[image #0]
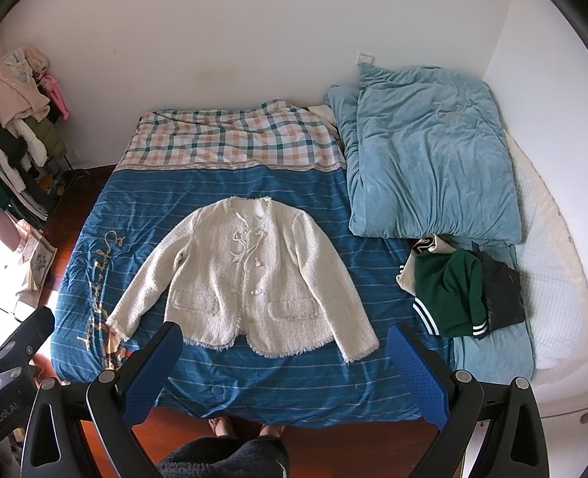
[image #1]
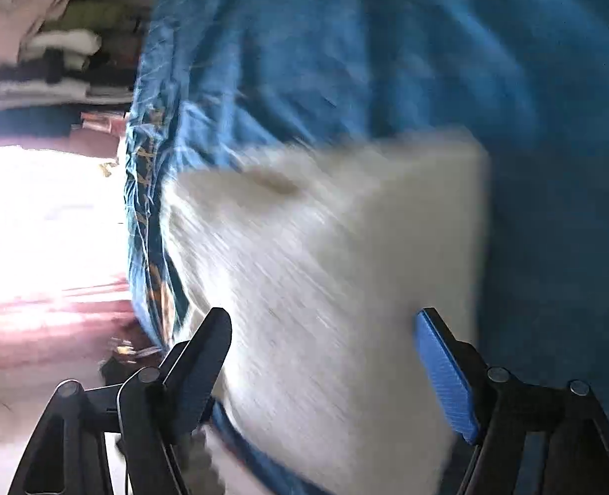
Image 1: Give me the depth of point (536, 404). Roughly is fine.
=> around 6 centimetres
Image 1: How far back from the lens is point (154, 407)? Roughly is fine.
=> around 7 centimetres
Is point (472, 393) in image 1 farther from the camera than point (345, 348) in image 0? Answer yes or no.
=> no
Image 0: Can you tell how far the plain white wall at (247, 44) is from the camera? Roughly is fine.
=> around 85 centimetres
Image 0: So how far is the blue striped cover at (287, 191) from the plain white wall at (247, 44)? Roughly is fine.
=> around 74 centimetres
